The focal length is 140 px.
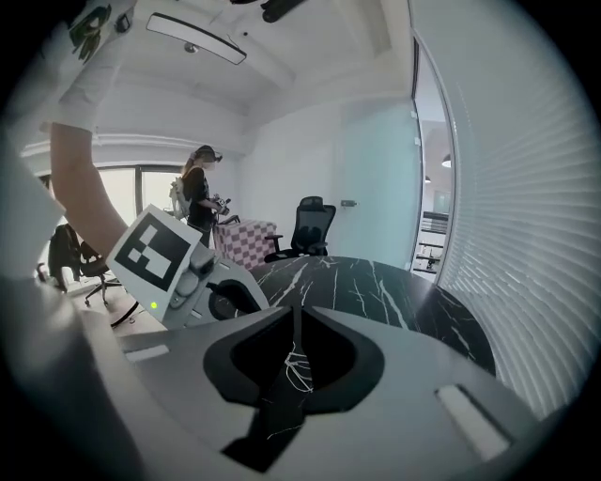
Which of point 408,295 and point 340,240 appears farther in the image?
point 340,240

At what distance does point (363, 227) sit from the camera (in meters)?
1.62

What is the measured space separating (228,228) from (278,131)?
1.89 m

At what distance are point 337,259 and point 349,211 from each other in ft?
3.80

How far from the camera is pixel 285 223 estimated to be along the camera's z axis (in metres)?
2.25

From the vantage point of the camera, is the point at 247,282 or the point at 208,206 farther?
the point at 208,206

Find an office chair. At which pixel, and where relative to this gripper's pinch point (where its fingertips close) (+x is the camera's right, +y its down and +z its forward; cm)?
(315, 224), offset (17.6, -19.6, 150.7)

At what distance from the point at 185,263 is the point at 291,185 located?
2130 millimetres

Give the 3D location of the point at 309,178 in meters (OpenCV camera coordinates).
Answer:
(0.127, -0.834, 1.895)

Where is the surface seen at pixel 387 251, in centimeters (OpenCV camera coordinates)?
(103.1, 16.5, 151.9)

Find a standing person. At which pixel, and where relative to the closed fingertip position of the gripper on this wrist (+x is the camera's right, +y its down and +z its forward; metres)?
(200, 197), offset (-0.944, -0.431, 1.051)

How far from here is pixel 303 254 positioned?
1556 mm

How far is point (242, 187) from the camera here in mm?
2720

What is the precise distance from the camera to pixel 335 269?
0.58 m

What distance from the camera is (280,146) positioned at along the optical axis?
6.815 ft

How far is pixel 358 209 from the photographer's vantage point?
1.62m

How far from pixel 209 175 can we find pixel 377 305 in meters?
3.18

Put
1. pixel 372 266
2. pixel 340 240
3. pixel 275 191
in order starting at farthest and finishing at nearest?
pixel 275 191
pixel 340 240
pixel 372 266

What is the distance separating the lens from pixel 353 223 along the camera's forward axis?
167.7 cm
